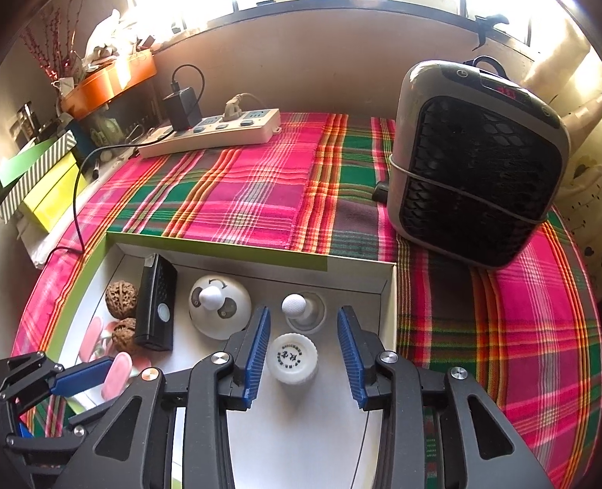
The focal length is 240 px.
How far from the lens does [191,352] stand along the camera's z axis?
0.429 feet

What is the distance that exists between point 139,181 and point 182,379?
33.0cm

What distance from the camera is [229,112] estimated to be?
0.988 feet

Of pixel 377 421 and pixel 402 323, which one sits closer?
pixel 377 421

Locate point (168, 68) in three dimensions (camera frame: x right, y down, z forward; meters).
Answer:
(-0.311, -0.417, 0.379)

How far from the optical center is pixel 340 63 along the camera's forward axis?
12.73 inches

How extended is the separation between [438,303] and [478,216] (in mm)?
63

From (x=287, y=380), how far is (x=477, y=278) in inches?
6.00

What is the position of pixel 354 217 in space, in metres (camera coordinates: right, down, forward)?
(0.044, -0.022, 0.192)

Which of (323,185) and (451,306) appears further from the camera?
(323,185)

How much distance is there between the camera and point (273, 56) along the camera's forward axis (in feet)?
1.119

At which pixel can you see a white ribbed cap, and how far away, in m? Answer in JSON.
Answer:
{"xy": [292, 358], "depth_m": 0.109}

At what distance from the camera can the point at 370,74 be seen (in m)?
0.323

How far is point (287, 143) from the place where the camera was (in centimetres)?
28.7

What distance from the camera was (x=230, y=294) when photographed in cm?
13.2

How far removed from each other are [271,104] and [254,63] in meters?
0.095

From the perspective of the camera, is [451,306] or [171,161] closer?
[451,306]

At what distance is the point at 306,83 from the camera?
370 mm
